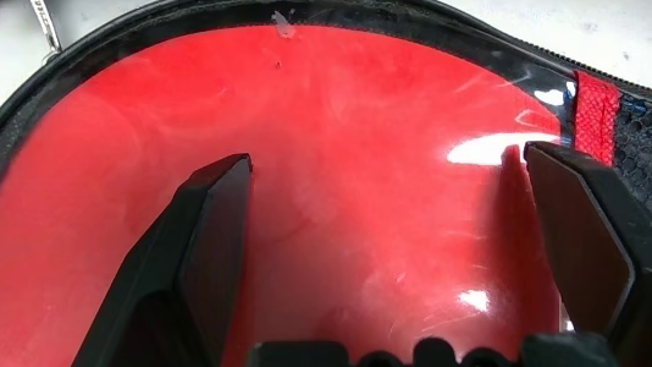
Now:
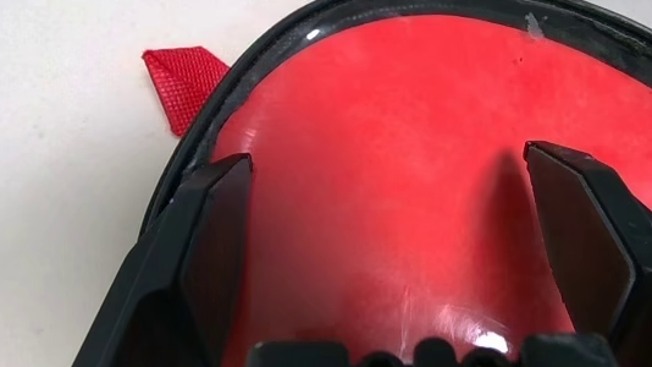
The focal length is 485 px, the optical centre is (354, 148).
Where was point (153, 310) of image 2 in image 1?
on the gripper
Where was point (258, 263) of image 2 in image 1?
moved
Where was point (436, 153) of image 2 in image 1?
[276, 130]
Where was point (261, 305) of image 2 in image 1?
moved
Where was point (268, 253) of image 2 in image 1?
moved
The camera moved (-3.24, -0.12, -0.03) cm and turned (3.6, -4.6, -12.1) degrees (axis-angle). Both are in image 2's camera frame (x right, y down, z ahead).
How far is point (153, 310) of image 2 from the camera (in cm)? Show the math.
Match in image 1: it moves with the camera, so can't triangulate
Depth: about 7.5 cm
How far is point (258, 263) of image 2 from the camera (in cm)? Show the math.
Match in image 1: it moved, so can't triangulate
Depth: about 11.9 cm
